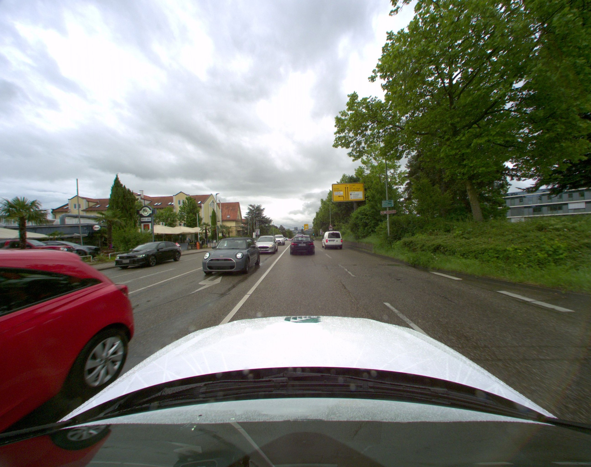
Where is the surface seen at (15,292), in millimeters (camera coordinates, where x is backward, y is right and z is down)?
(-1843, -2368, 493)

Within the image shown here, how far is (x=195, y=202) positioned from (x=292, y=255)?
147ft

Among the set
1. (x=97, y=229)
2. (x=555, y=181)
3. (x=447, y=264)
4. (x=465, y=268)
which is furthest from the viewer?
(x=97, y=229)

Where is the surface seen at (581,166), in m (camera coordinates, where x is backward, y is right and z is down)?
(-15.14, 19.33, -4.41)

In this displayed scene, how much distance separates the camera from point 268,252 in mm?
17484

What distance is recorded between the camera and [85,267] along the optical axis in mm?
2208

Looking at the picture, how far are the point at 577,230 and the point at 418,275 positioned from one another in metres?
4.63

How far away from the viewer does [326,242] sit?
70.7 feet

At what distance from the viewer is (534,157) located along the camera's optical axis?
34.4 feet

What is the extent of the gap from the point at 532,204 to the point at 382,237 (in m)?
99.6

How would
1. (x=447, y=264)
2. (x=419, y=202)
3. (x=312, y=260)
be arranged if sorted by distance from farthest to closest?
(x=419, y=202) → (x=312, y=260) → (x=447, y=264)

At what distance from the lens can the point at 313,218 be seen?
7917 centimetres

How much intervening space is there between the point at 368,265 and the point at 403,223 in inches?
247

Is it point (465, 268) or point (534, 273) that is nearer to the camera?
point (534, 273)

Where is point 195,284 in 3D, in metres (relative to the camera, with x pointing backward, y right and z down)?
(-6.80, -3.19, 1.59)

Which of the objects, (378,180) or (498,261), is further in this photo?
(378,180)

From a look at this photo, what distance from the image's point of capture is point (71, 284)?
2146 mm

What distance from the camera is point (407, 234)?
14161 mm

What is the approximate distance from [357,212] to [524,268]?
49.5ft

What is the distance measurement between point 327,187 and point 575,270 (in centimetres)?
2080

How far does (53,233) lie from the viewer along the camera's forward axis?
25.8 meters

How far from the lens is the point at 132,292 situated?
2575 mm

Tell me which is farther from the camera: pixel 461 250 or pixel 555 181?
pixel 555 181
